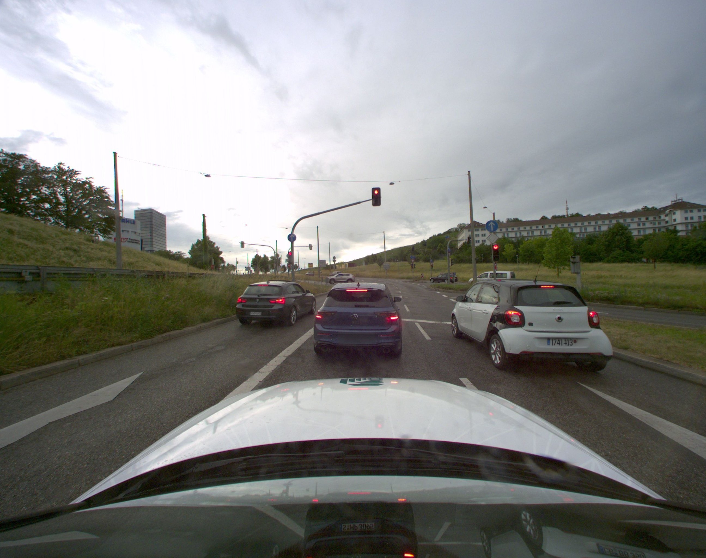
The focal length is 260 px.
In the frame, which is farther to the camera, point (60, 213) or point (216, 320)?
point (60, 213)

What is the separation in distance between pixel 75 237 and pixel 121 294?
1343 inches

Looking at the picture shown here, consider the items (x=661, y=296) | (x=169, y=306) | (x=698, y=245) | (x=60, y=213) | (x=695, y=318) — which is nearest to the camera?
(x=169, y=306)

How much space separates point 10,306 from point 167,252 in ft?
226

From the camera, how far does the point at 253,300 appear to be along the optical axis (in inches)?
319

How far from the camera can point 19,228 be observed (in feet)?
79.2

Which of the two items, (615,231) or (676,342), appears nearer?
(676,342)

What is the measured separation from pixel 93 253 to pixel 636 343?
37994 mm

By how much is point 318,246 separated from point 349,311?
55.3 metres

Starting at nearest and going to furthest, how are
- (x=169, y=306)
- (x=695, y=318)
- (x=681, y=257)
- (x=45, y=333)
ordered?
1. (x=45, y=333)
2. (x=169, y=306)
3. (x=695, y=318)
4. (x=681, y=257)

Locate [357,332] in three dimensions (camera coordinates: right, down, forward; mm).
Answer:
(-9, 972, 4747)

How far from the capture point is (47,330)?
15.2 feet

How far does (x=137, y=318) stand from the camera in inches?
256

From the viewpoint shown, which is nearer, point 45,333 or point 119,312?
point 45,333

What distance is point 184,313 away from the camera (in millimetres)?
7846

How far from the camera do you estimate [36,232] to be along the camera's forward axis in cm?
2513

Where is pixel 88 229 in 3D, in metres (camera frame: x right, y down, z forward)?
(-36.58, -6.42, 35.81)

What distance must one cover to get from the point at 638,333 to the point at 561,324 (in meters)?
5.13

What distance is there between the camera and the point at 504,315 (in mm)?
4470

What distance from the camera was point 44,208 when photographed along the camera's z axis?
33.5m

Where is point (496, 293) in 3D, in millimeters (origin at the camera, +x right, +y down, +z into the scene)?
(2544, 296, 4850)

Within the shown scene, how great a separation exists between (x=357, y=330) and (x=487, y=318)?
2457 mm

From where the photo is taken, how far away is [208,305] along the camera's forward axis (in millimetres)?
9026
